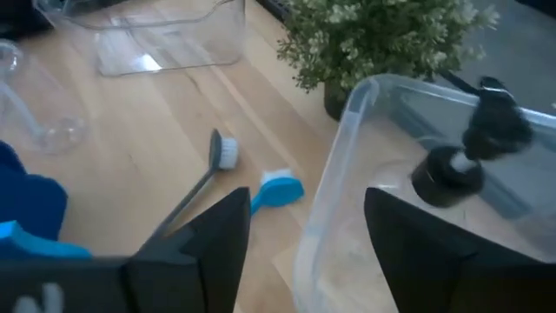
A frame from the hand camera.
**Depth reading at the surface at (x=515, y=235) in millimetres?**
about 308 mm

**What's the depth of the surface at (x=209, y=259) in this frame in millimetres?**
about 68 mm

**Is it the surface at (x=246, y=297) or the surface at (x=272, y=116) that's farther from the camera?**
the surface at (x=272, y=116)

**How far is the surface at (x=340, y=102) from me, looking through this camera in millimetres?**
about 338 mm

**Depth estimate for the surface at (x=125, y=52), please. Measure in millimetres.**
about 439 mm

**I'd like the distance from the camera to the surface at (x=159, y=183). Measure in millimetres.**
about 329 mm

